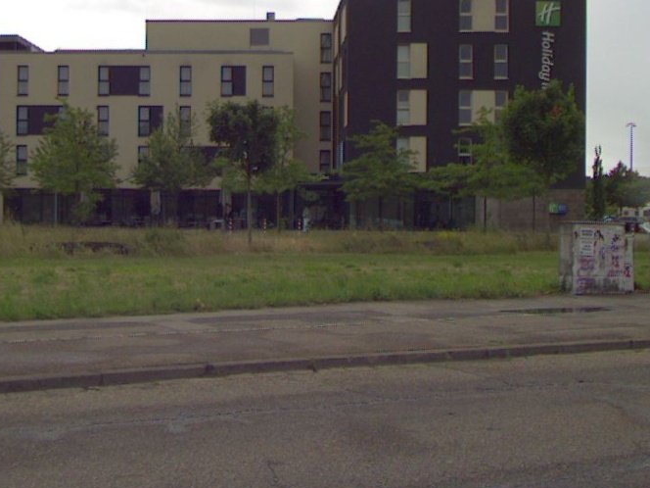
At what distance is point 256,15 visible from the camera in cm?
7684

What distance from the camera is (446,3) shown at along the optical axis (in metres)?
65.2

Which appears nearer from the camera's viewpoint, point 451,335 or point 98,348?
point 98,348

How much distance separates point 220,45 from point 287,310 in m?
64.7

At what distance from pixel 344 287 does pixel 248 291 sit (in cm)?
163

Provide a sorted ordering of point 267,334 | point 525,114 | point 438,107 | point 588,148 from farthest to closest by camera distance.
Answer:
1. point 588,148
2. point 438,107
3. point 525,114
4. point 267,334

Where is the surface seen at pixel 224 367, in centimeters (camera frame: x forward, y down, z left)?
(792, 97, 84)

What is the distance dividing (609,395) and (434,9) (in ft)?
197

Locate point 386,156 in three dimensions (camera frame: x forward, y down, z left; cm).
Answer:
(5971, -515, -358)

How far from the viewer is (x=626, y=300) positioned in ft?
43.2

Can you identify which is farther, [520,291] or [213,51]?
[213,51]

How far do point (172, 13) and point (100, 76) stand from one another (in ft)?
26.8

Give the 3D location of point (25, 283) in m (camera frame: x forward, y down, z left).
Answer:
(13.55, 0.56, 4.33)

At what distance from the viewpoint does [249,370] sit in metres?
7.66

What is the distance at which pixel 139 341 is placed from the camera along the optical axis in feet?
27.9

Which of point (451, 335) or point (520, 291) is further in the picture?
point (520, 291)

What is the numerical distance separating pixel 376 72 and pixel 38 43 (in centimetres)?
2702

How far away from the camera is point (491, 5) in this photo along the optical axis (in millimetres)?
68754

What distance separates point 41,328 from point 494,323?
4689 millimetres

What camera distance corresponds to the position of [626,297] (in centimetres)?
1356

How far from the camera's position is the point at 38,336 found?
8761 mm

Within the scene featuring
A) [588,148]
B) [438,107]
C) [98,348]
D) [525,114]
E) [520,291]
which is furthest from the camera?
[588,148]

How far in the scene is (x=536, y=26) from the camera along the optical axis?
65.6 m
